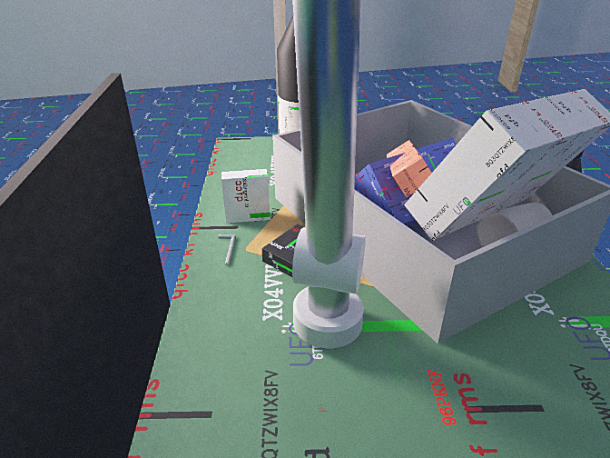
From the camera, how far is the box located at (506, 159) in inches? 20.0 inches
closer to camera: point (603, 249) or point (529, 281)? point (529, 281)
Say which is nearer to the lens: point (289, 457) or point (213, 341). point (289, 457)
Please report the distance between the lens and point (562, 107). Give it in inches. 23.1 inches
